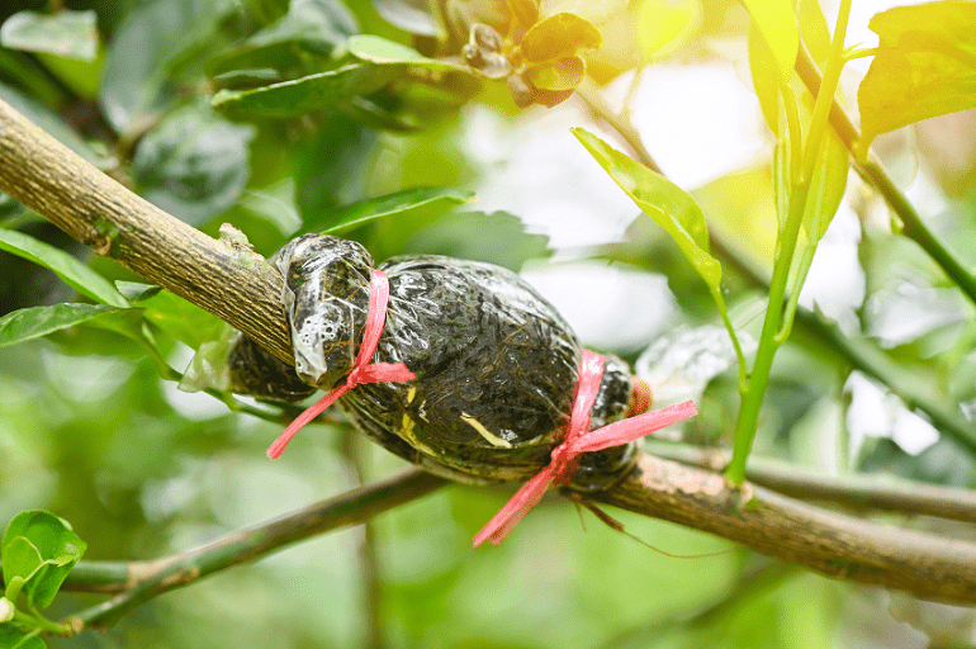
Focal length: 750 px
1. Looking at this photo, what's the depth of the red ribbon tie @ (359,364)? Use a full sentence.
The distance from the camera to the red ribbon tie @ (359,364) is 0.212 m.
2. i need the depth for the point at (707,488)
Use a full sentence.
From the lens, the point at (707,488) is about 0.274 m away.
3. i need the depth for the red ribbon @ (579,446)
Use a full sentence.
The red ribbon @ (579,446) is at a depth of 0.241 m.
4. Find the depth of the green leaf @ (332,83). Use a full sentence.
The estimated depth of the green leaf @ (332,83) from the camera is 0.263 m.
5. Depth reading at the point at (917,496)? Use a full sentence.
In this image, the depth of the point at (917,496) is roughly 0.345 m.
6. Distance, the red ribbon tie @ (359,364) to the air layering bundle @ (451,372)? Reply in plain English.
Straight-line distance, the red ribbon tie @ (359,364) to the air layering bundle @ (451,372): 0.029 m.
7. How far away does the air layering bundle sit from the point where this was shot? Use a full sentence.
Looking through the camera, the air layering bundle is about 0.224 m away.
8. Q: distance between the red ribbon @ (579,446) and the green leaf @ (332,83)? Use a full sentence.
A string stretched from the red ribbon @ (579,446) to the green leaf @ (332,83) would measure 0.152 m.
